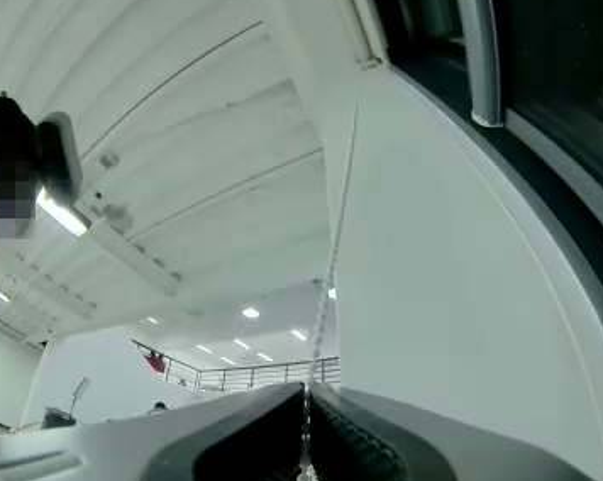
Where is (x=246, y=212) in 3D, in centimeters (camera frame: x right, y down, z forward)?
(-37.7, -19.4, 173.8)

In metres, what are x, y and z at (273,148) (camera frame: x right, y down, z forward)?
(-0.158, -0.520, 1.407)

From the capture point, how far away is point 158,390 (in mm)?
4486

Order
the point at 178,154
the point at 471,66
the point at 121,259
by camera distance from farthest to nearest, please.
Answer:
1. the point at 121,259
2. the point at 178,154
3. the point at 471,66

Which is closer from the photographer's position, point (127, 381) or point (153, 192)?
point (153, 192)

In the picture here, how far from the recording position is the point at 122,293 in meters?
2.61

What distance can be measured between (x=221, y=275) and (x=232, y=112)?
1343 millimetres

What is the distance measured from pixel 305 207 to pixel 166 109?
1007mm

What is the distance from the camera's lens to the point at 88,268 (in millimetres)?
2290

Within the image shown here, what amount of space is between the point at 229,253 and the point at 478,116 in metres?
1.97

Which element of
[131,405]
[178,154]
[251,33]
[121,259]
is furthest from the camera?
[131,405]

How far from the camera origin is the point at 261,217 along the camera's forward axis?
1766 millimetres

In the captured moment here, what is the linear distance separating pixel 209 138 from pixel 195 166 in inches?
8.67

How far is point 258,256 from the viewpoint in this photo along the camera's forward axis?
2047 mm

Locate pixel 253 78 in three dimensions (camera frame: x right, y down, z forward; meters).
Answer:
(-0.233, -0.776, 1.122)

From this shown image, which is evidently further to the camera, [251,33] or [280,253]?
[280,253]

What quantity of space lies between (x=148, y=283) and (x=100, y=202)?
0.85 metres

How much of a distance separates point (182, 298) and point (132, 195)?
1022 mm

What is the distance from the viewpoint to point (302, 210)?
5.616 ft

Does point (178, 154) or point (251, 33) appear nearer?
point (251, 33)

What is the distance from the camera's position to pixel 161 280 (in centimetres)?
219.4

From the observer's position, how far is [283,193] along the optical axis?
5.327ft

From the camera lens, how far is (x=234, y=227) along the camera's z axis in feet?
6.03
